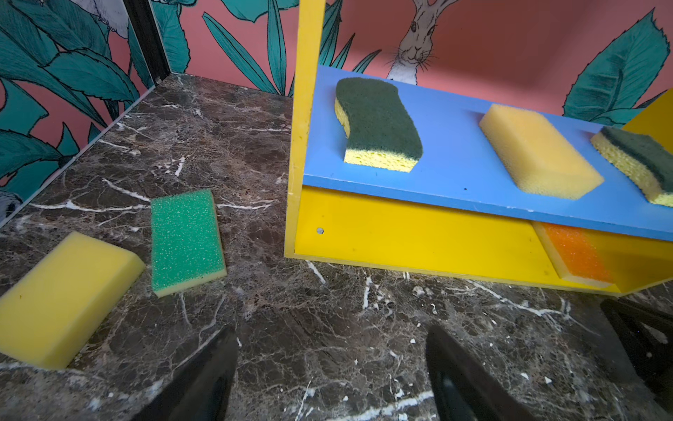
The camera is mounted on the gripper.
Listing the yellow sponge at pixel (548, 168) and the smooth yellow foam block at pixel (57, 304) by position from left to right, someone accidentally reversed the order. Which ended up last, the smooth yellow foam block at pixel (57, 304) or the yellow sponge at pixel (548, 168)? the smooth yellow foam block
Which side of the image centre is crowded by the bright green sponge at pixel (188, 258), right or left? left
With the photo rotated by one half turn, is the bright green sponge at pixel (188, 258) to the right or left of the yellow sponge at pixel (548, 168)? right
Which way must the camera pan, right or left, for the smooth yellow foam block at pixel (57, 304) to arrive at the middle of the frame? left
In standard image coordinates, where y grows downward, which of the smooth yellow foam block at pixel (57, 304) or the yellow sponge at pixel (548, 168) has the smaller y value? the yellow sponge
